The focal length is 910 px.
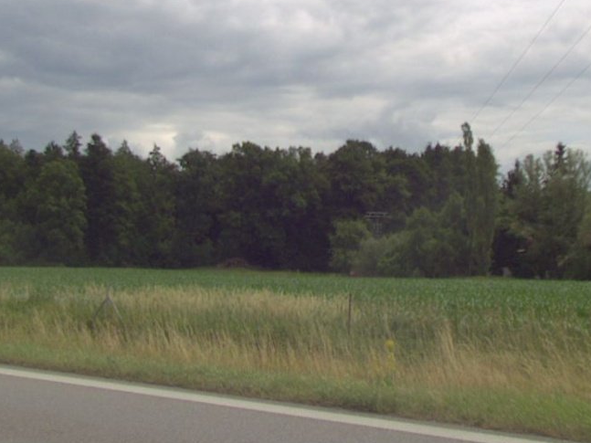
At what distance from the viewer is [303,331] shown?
61.4 ft

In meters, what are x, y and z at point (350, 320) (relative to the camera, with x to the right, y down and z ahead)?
(1.21, 2.15, 20.42)

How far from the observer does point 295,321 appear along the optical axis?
62.9 ft

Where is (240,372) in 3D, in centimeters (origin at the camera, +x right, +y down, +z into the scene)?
(-80, 212, 1314)

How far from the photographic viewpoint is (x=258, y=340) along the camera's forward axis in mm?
18114

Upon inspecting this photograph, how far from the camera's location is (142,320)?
62.8 ft

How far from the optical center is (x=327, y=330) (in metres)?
20.3

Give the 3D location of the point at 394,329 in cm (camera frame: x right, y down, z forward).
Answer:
(217, 233, 2023)

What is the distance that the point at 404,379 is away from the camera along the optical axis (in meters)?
11.7

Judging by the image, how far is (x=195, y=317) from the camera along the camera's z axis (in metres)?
19.1

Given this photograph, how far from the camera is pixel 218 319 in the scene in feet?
61.0

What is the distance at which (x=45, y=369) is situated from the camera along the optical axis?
11139 millimetres
